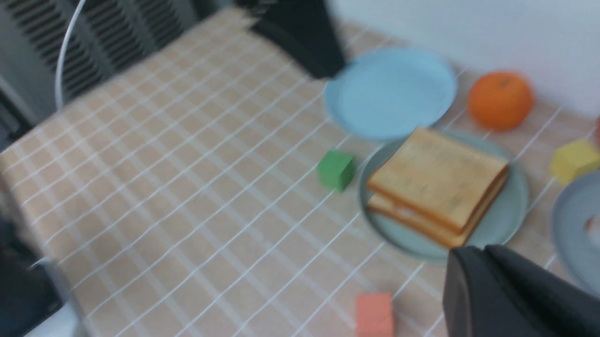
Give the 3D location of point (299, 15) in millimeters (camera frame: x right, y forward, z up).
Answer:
(-7, 295, 111)

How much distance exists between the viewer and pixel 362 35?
2.481ft

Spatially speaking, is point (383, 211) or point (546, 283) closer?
point (546, 283)

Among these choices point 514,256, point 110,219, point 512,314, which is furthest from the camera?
point 110,219

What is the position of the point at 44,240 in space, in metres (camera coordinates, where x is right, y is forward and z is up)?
(-0.352, 0.569, -0.086)

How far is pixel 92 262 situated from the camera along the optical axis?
20.96 inches

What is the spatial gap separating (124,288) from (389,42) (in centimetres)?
55.5

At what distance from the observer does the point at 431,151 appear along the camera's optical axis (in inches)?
19.88

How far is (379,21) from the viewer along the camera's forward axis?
0.745 m

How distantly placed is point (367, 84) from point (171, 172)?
326 millimetres

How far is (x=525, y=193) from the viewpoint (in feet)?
1.553

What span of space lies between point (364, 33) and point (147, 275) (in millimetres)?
534

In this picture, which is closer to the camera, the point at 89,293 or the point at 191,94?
the point at 89,293

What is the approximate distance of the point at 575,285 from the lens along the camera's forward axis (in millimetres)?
415

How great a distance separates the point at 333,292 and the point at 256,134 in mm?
282

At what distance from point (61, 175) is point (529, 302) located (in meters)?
0.703

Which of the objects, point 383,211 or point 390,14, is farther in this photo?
point 390,14

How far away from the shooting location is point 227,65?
2.510 feet

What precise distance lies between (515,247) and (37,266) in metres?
0.562

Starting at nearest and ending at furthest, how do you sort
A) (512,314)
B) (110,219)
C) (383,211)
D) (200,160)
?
1. (512,314)
2. (383,211)
3. (110,219)
4. (200,160)

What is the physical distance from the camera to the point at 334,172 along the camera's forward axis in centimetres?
52.2

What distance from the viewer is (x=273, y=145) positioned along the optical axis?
0.618 m

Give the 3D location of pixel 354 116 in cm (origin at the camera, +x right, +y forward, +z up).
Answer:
(6.6, 62.5, 8.8)
